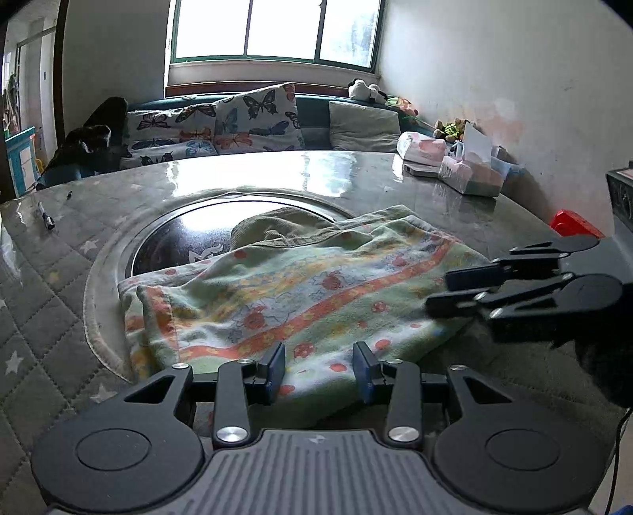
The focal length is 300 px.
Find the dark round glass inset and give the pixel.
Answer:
[185, 238]

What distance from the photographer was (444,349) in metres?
0.203

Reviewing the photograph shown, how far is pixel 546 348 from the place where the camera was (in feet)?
0.687

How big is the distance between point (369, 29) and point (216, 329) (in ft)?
11.237

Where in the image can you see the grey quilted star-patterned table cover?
(43, 324)

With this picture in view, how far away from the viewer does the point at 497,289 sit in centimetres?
16.7

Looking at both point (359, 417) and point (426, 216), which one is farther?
point (426, 216)

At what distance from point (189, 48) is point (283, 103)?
4.190 feet

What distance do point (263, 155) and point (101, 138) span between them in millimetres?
1124

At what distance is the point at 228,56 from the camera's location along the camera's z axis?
1997mm

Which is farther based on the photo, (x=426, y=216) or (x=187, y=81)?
(x=187, y=81)

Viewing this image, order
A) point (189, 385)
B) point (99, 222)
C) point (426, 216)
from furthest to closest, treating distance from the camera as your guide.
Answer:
1. point (426, 216)
2. point (99, 222)
3. point (189, 385)

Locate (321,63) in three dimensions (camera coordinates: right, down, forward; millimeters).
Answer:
(27, -2124, 2341)

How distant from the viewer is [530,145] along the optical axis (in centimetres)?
139.6

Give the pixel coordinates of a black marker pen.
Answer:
(46, 217)

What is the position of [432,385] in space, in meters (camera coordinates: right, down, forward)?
(0.039, 0.037, 0.092)

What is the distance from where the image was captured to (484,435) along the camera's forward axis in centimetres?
5.2

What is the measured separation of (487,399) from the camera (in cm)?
7.2

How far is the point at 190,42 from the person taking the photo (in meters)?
1.769

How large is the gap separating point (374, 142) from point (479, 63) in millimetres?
1102
